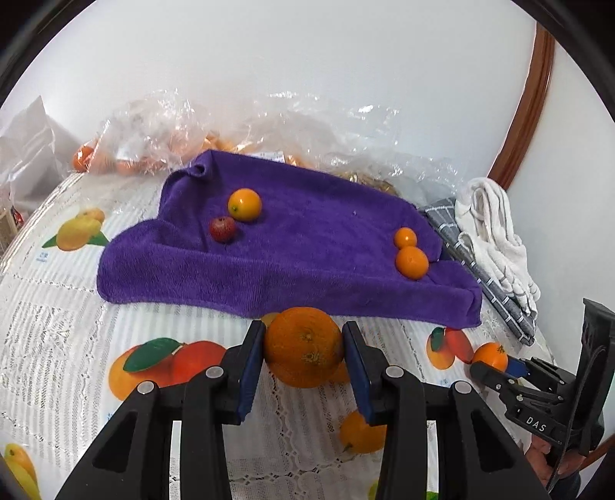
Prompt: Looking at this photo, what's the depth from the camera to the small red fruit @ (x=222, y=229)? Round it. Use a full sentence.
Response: Seen from the camera, the small red fruit @ (x=222, y=229) lies at a depth of 19 cm.

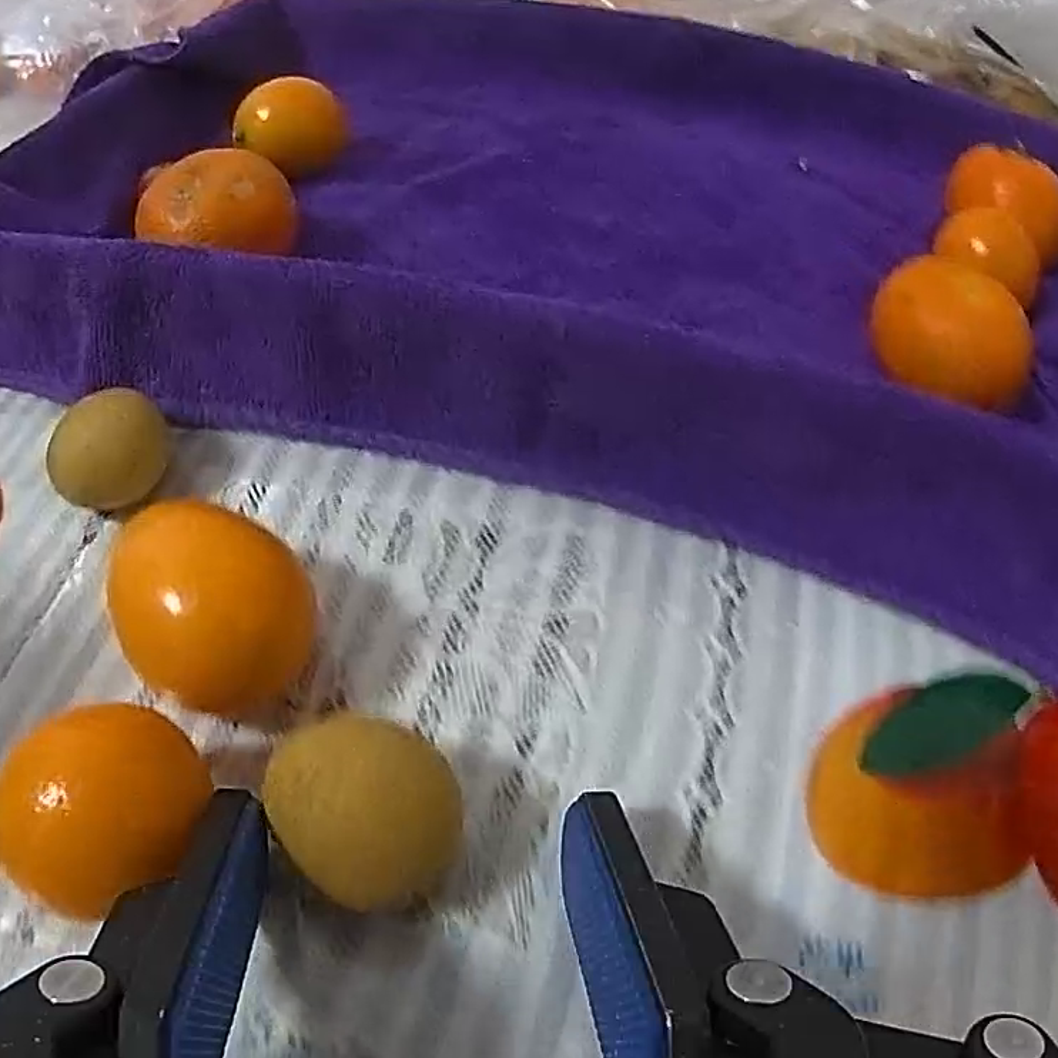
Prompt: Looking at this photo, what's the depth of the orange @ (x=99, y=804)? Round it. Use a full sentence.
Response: Seen from the camera, the orange @ (x=99, y=804) lies at a depth of 11 cm.

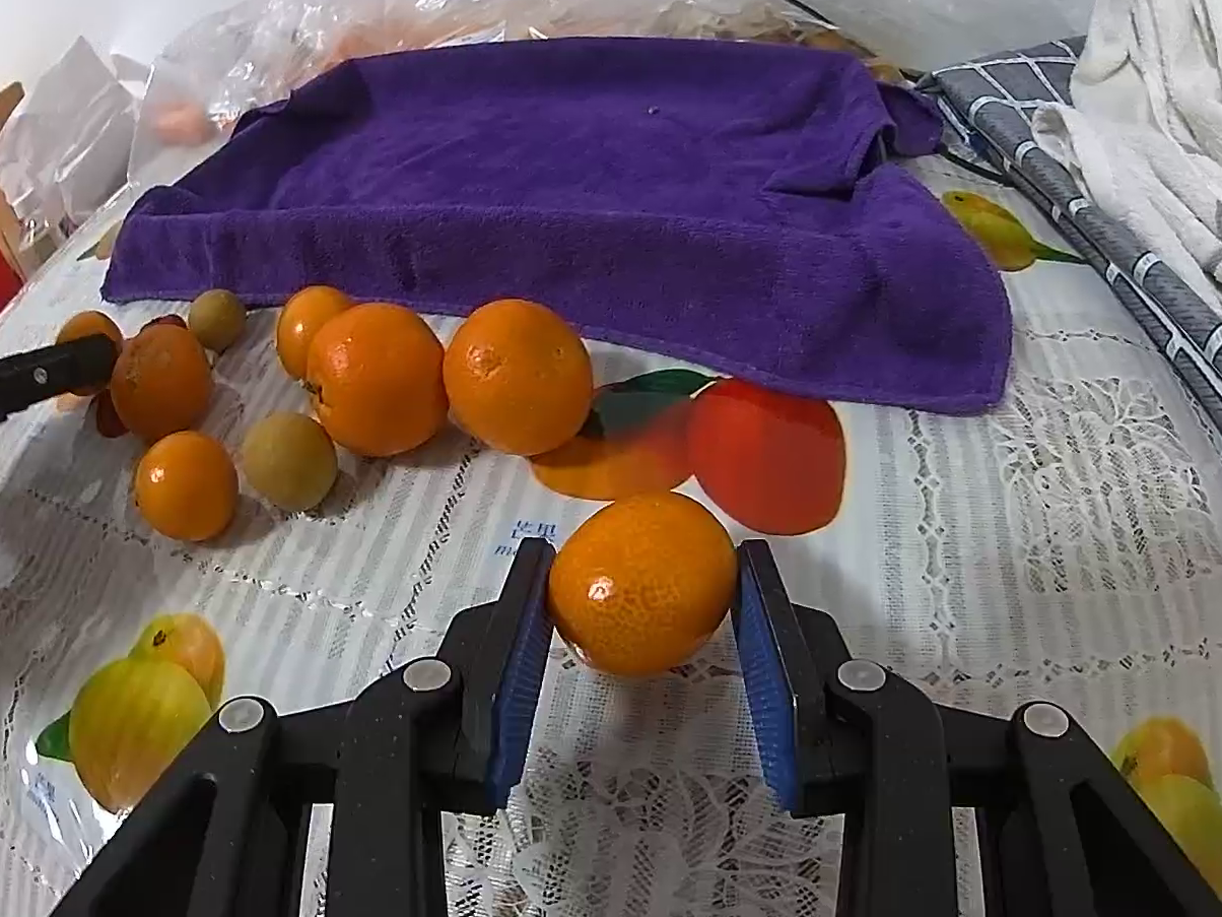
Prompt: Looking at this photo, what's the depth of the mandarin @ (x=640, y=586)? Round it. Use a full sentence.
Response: Seen from the camera, the mandarin @ (x=640, y=586) lies at a depth of 10 cm.

